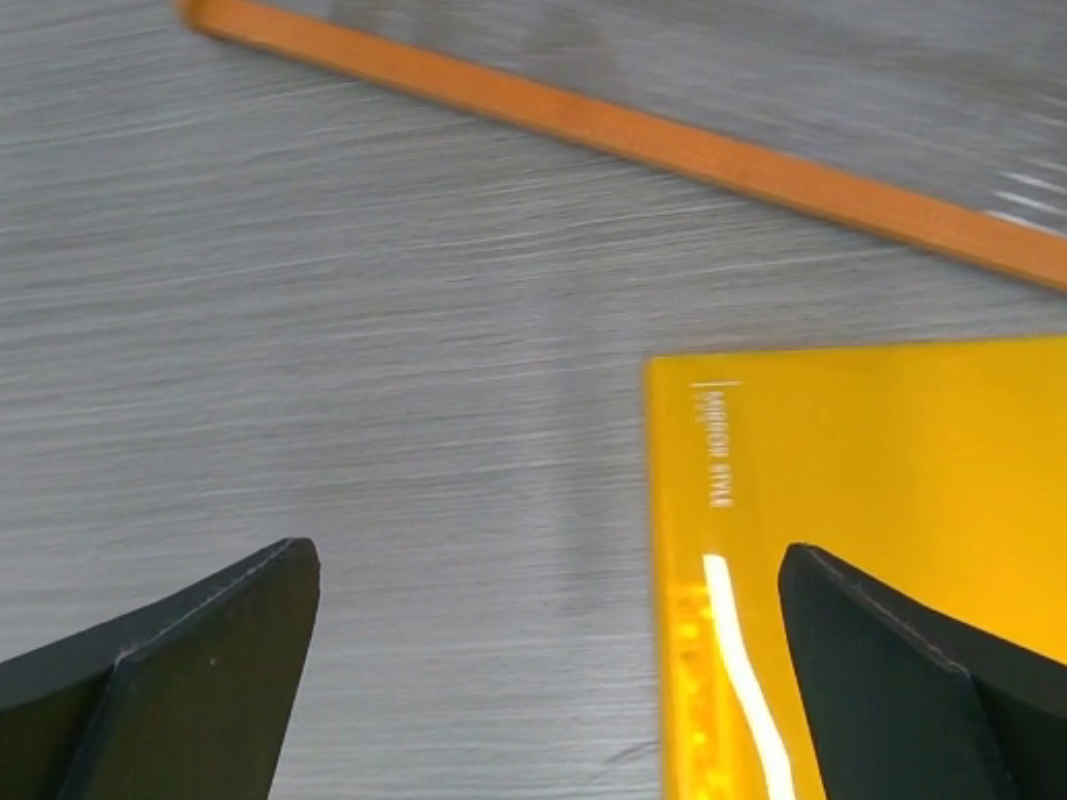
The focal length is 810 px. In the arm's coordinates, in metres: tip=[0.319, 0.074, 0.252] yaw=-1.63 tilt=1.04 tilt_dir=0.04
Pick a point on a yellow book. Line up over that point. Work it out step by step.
Yellow book: pixel (1012, 483)
Spot straight below the gripper: (630, 574)
Error right in the image ≈ 0.168 m
Error up in the image ≈ 0.041 m
Image right, in the arm's axes = (cos(yaw), sin(yaw)) = (cos(-1.63), sin(-1.63)) = (-0.059, -0.998)
Image up, in the arm's axes = (-sin(yaw), cos(yaw)) = (0.998, -0.059)
Move = error right * image right + error up * image up = 0.168 * (-0.059, -0.998) + 0.041 * (0.998, -0.059) = (0.031, -0.170) m
New position = tip + move = (0.319, 0.074) + (0.031, -0.170) = (0.350, -0.096) m
Distance to move = sqrt(0.031^2 + (-0.170)^2) = 0.173 m
Lined up already (within 0.02 m)? 0.173 >= 0.02, so no
